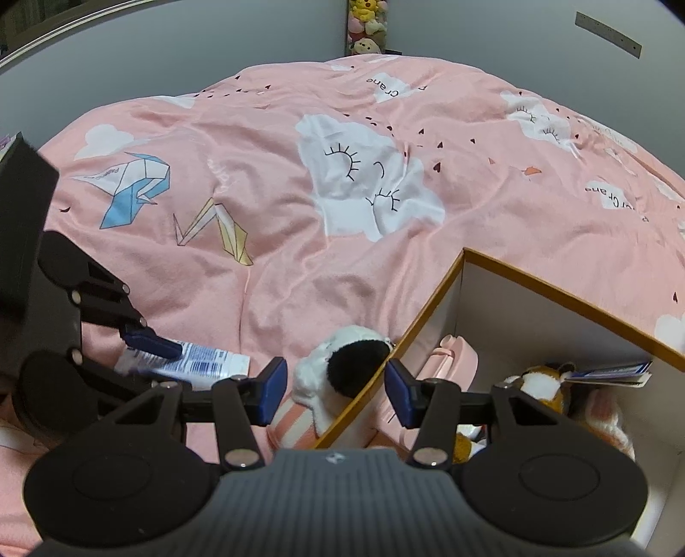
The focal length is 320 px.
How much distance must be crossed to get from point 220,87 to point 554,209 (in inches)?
30.11

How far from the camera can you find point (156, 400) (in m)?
0.078

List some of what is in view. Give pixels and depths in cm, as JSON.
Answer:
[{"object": "pink case", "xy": [453, 355], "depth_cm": 21.2}, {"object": "pink bedspread", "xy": [385, 171], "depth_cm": 40.2}, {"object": "brown plush", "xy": [539, 381], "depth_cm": 17.8}]

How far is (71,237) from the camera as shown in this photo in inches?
8.74

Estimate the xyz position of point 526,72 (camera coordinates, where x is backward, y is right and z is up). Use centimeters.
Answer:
(-132.4, 112.2, 128.8)

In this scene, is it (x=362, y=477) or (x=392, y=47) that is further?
(x=392, y=47)

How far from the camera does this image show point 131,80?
2.971ft

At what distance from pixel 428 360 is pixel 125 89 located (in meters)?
1.452

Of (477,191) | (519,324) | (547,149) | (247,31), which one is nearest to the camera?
(519,324)

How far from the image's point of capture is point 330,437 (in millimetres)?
154

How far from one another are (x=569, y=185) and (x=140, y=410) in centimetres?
64.5

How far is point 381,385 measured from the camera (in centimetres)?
17.2

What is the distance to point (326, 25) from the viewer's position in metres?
1.527

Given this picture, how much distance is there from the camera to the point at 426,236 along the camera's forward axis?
1.149 feet

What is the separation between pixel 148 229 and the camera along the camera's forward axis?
0.274 metres

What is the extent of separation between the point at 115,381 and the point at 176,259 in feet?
0.540

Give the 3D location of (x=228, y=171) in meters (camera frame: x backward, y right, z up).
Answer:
(-0.346, -0.128, 0.140)

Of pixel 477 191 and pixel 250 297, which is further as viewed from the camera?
pixel 477 191
